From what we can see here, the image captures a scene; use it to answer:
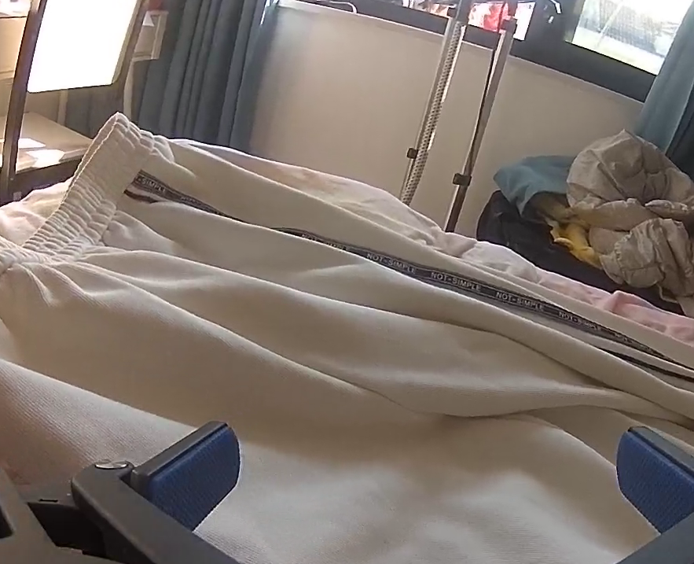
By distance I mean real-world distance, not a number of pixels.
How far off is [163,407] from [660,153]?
59.97 inches

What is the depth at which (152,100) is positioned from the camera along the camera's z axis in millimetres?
1839

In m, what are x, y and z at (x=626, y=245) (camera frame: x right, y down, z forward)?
(0.614, -0.082, 1.201)

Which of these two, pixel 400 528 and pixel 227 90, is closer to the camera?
pixel 400 528

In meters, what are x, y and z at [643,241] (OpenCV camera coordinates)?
(0.661, -0.093, 1.205)

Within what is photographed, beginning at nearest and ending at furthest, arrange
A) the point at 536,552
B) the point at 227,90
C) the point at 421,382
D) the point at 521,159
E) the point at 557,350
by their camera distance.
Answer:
the point at 536,552 < the point at 421,382 < the point at 557,350 < the point at 521,159 < the point at 227,90

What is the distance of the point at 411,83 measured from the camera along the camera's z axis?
1715mm

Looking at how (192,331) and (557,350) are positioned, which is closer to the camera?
(192,331)

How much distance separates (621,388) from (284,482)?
274mm

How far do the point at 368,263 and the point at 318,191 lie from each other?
0.21m

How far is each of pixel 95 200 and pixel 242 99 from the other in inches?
58.48

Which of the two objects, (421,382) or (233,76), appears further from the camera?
(233,76)

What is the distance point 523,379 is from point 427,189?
53.50 inches

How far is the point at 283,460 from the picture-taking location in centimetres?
28.4

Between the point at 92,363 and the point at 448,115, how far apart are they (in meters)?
1.60

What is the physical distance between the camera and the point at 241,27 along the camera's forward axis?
168.5 cm

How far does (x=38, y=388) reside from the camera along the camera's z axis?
0.22m

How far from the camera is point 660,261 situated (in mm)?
1174

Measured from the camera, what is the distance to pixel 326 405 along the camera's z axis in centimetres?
31.5

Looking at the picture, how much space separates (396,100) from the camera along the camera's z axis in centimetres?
174.1

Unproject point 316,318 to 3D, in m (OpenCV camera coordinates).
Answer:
(-0.018, 0.021, 0.343)

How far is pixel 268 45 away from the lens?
1.77 metres

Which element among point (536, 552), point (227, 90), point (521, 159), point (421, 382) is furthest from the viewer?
point (227, 90)
